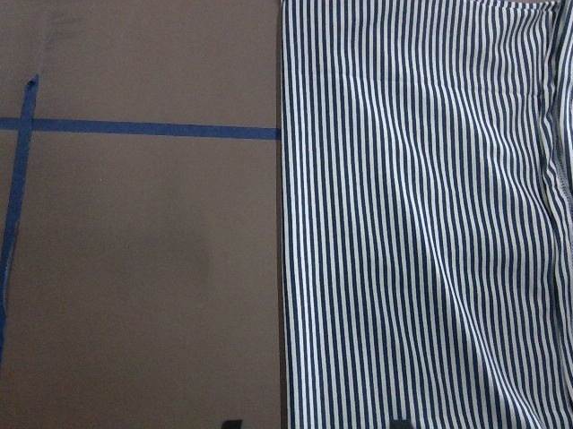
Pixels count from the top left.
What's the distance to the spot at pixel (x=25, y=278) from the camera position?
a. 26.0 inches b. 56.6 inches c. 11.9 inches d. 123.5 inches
c
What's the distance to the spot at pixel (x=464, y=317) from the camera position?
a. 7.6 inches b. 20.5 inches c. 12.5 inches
c
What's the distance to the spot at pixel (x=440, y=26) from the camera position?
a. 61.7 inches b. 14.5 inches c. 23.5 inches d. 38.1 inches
b
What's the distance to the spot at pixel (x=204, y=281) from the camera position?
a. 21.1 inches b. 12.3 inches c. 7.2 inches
b
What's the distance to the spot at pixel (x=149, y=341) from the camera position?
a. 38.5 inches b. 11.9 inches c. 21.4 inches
b
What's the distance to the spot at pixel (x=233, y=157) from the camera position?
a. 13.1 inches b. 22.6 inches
a
